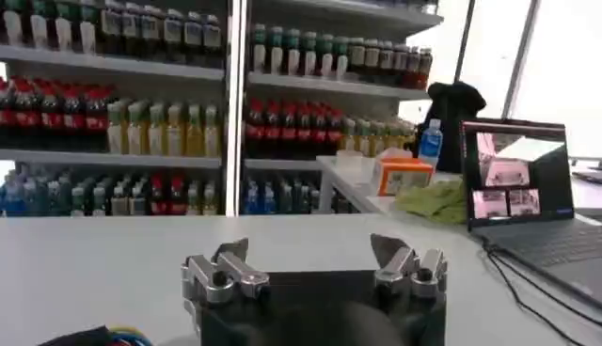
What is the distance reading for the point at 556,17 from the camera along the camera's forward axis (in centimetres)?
218.3

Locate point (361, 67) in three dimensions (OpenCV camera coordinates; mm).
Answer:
(258, -503, 1406)

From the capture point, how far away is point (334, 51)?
4.461 ft

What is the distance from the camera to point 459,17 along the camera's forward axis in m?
1.910

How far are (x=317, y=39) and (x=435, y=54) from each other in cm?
98.1

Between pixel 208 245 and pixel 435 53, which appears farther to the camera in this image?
pixel 435 53

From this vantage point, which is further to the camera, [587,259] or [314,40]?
[314,40]

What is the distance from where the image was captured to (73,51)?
3.718ft

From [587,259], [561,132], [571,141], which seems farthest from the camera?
[571,141]

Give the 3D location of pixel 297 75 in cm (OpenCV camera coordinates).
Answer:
(-3.0, -44.3, 134.2)

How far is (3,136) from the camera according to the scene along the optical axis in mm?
1136

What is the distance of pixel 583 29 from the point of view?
2.264m

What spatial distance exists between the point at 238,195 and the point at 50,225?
2.564ft

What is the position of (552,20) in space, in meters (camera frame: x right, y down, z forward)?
(1.757, -1.121, 2.185)

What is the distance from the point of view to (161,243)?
49.2cm

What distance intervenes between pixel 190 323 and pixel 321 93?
1.497m

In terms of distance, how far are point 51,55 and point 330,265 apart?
4.092 ft

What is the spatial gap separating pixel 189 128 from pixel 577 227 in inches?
50.43

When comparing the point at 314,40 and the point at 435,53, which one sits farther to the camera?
the point at 435,53

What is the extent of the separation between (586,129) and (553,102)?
1.521ft

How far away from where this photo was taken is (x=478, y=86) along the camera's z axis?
2.218m

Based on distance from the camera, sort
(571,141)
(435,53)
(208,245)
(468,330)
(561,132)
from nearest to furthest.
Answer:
(468,330) < (208,245) < (561,132) < (435,53) < (571,141)

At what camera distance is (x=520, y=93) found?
2.298m
